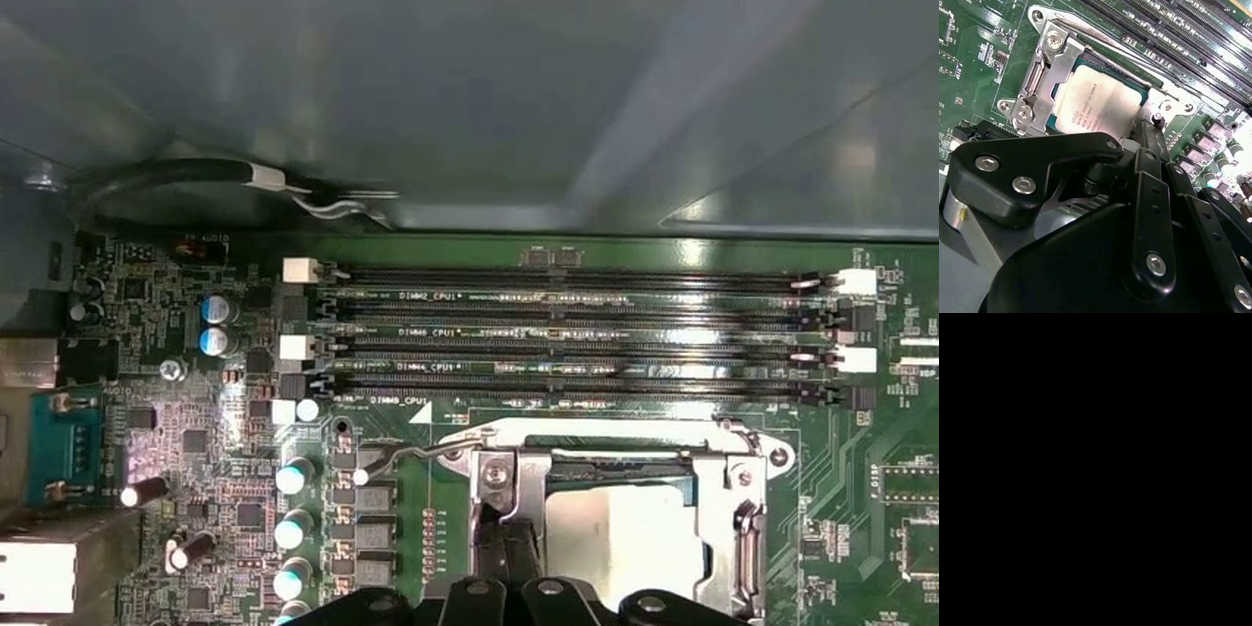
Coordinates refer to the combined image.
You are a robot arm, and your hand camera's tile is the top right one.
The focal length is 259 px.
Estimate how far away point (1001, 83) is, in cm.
14.8
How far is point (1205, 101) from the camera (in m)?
0.152
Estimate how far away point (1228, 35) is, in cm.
13.1
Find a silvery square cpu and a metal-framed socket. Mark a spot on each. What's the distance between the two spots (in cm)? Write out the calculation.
Silvery square cpu: pixel (1097, 103), depth ≈ 14.6 cm
Metal-framed socket: pixel (1038, 77), depth ≈ 14.0 cm
Difference in the image plane ≈ 3.4 cm
Depth difference = 14.6 - 14.0 = 0.6 cm
Distance = √(difference in the image plane² + depth difference²) = √(3.4² + 0.6²) = 3.5 cm
